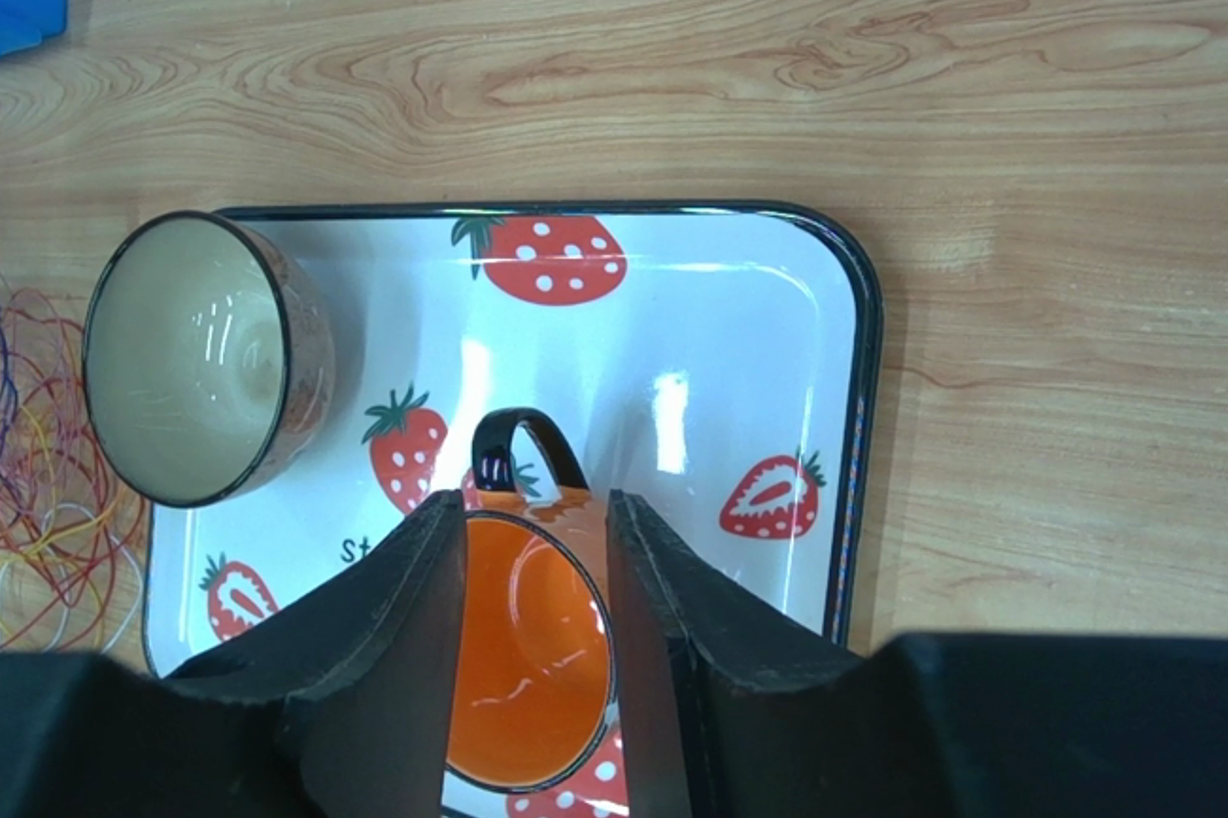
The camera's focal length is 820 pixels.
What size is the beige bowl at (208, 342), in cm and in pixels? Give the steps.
Physical size ≈ 12.4 cm
Edges: (208, 214), (208, 501)
Apparent size = 501 − 214 = 287 px
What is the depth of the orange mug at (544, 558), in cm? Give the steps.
Physical size ≈ 12.4 cm
Edges: (525, 791), (555, 425)
Apparent size = √((555 − 525)² + (791 − 425)²) = 367 px
Distance from the camera = focal length × physical size / apparent size = 820 × 12.4 / 367 = 27.7 cm
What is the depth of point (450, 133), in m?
0.373
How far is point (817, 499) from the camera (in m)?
0.294
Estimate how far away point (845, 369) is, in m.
0.285
